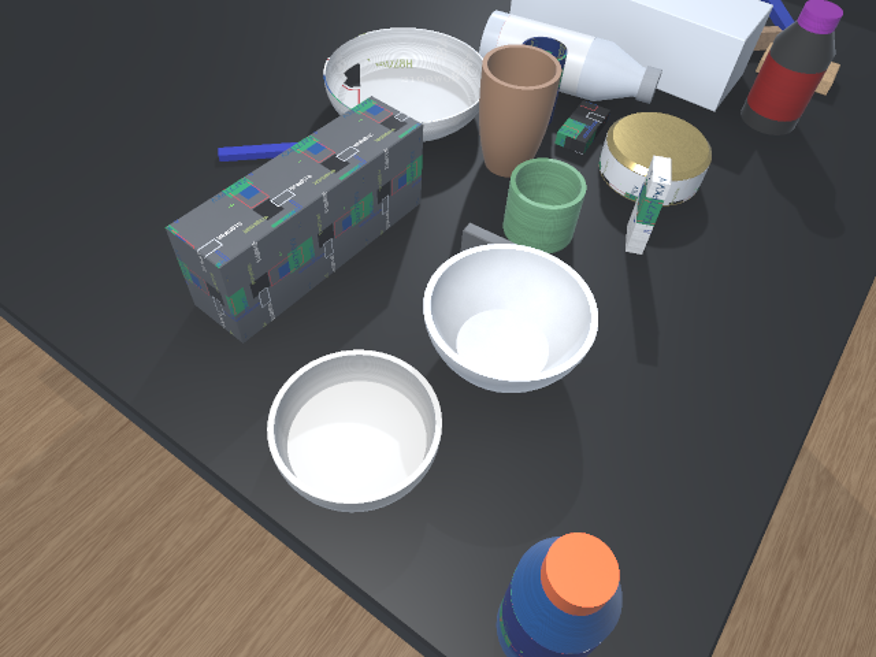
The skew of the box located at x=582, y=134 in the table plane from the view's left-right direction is 59°.
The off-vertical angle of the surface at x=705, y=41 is 0°.
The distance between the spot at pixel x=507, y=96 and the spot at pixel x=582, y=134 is 11.5 cm.
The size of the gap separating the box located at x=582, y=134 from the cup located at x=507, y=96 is 2.9 cm.
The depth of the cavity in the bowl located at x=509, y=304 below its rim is 4.1 cm.
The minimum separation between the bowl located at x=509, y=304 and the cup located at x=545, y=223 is 4.4 cm.
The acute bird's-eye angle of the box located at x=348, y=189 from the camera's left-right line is 51°.
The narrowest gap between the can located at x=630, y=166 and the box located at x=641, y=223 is 2.6 cm.
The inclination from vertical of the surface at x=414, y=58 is 43°.
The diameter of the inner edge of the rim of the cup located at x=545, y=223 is 4.8 cm.
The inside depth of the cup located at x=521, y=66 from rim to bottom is 8.5 cm.
